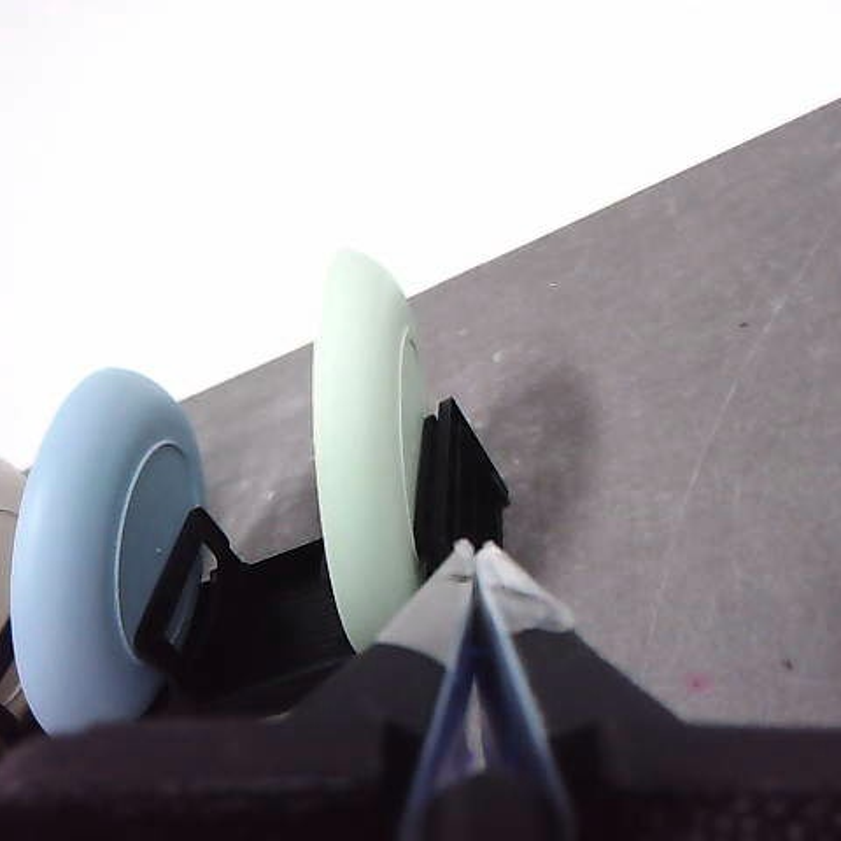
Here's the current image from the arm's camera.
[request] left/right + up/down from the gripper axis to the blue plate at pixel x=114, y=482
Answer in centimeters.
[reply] Left 17.0 centimeters / down 9.2 centimeters.
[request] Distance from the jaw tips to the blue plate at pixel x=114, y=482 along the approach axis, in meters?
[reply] 0.224 meters.
